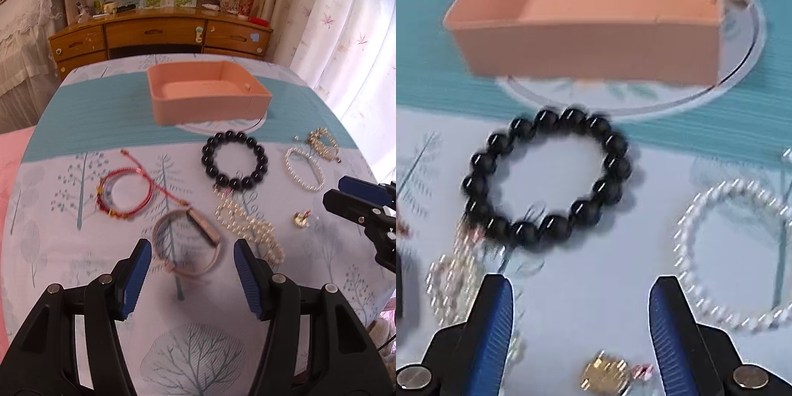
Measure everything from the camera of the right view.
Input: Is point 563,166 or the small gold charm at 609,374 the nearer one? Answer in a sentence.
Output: For point 563,166 versus the small gold charm at 609,374, closer to the camera is the small gold charm at 609,374.
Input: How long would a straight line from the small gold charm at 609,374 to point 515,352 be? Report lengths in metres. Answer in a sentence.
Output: The distance from the small gold charm at 609,374 to point 515,352 is 0.044 metres.
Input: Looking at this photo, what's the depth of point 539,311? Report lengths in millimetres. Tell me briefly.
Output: Point 539,311 has a depth from the camera of 208 millimetres.
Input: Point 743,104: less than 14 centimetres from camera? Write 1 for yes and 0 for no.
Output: 0
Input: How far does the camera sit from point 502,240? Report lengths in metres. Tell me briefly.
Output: The distance from the camera to point 502,240 is 0.227 metres.
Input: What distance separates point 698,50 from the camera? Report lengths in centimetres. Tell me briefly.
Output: Point 698,50 appears at a camera distance of 24.7 centimetres.
